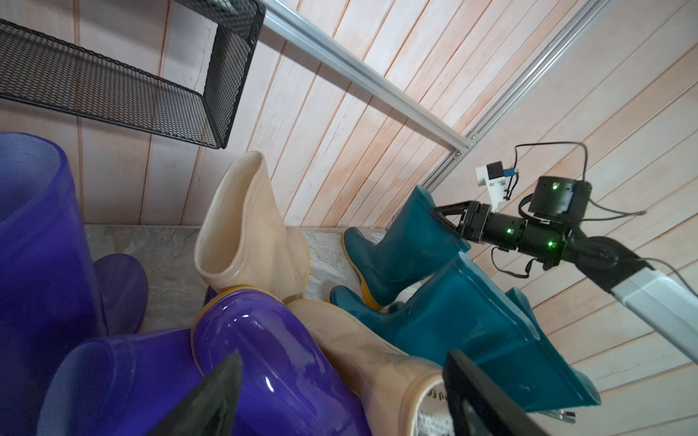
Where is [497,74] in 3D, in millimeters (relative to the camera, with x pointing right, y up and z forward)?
(397, 356, 623)

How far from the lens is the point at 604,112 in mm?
573

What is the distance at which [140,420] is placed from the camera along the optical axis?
149 mm

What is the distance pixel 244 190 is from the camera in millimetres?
262

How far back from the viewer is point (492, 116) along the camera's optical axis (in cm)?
70.6

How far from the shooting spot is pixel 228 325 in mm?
190

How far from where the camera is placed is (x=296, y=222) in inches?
25.96

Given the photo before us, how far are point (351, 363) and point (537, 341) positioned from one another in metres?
0.288

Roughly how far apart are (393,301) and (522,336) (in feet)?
0.889

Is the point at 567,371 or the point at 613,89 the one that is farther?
the point at 613,89

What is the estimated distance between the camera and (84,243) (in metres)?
0.167

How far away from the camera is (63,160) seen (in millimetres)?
141

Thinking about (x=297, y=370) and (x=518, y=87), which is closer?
(x=297, y=370)

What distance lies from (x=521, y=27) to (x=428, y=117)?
277mm

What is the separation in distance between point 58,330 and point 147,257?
26.2 cm

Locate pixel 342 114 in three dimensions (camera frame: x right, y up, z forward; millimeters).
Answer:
(-1, 207, 497)

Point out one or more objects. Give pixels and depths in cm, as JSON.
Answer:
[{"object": "purple boot", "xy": [271, 358], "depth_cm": 19.9}]

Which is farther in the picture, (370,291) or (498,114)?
(498,114)
